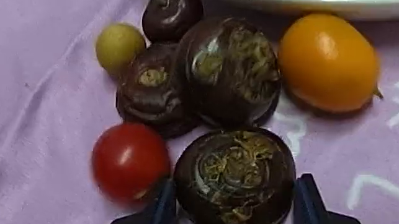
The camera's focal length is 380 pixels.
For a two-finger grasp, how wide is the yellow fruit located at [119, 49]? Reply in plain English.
That'd be about 2.3 centimetres.
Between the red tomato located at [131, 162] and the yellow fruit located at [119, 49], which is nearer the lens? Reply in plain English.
Pretty sure it's the red tomato.
